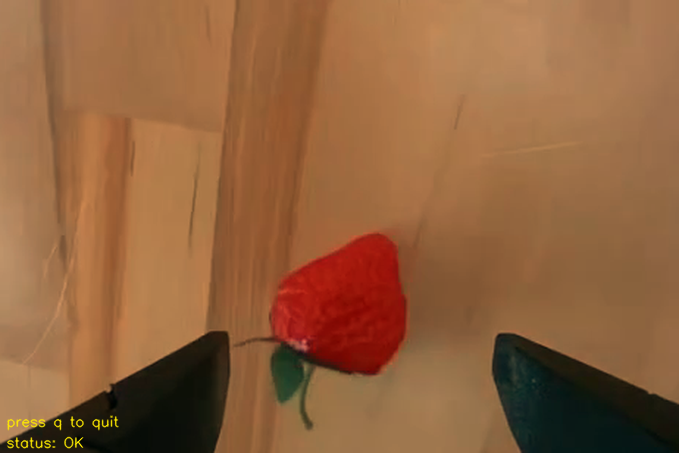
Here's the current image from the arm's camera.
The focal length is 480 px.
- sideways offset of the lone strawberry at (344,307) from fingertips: left: 0.005 m
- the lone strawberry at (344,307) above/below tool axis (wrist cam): up: 0.010 m
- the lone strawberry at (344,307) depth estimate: 0.108 m
